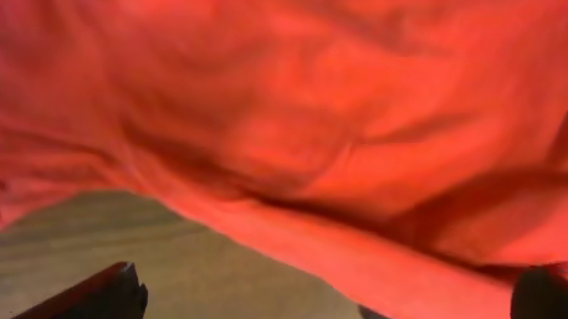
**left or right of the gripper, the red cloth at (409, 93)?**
Right

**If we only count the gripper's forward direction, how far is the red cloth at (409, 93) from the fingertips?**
Approx. 18.5 centimeters

